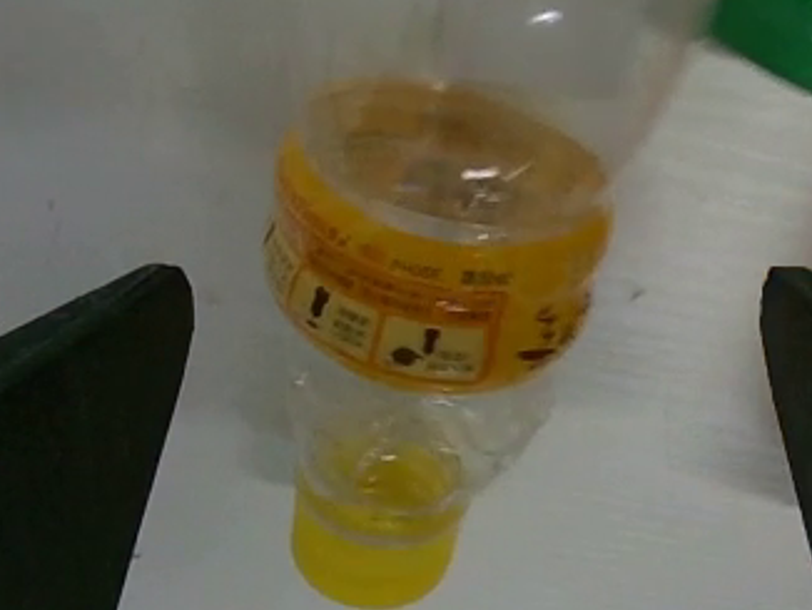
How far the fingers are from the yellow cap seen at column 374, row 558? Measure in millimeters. About 63 millimeters.
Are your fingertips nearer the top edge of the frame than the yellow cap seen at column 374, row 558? Yes.
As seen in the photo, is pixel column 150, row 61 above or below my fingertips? Above.
